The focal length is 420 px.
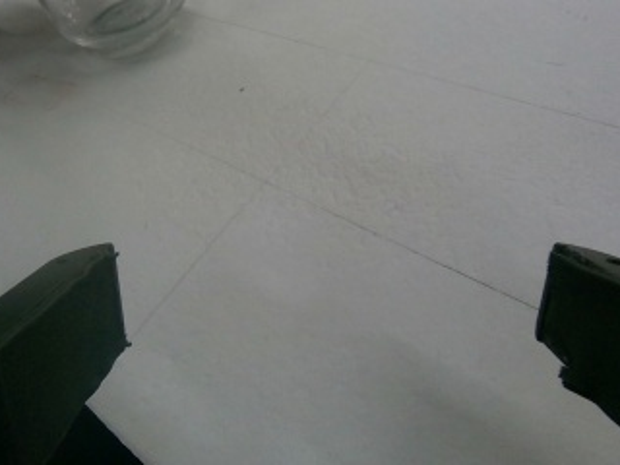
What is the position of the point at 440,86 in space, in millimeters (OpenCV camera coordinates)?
(64, -72, 209)

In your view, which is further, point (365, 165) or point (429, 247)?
point (365, 165)

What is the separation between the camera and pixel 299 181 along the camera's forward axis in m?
0.187

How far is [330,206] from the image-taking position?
17.8 cm

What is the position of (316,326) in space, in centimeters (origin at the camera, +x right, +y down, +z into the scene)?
(0.2, 3.3, 15.0)

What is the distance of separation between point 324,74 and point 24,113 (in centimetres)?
17.8

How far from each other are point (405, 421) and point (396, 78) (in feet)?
0.530

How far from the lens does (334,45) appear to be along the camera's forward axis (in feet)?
0.776

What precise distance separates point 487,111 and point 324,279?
112mm

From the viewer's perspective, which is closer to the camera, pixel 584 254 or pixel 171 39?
pixel 584 254

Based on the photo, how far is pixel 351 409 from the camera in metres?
0.134

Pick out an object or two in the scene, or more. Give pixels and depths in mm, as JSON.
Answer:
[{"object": "bowl", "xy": [113, 22], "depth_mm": 259}]

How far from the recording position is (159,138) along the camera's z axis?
0.699ft

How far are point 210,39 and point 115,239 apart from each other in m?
0.145

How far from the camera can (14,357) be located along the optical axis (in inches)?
2.18

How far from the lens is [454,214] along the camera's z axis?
0.555 feet

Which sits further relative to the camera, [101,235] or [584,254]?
[101,235]

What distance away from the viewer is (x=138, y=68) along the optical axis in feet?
0.817
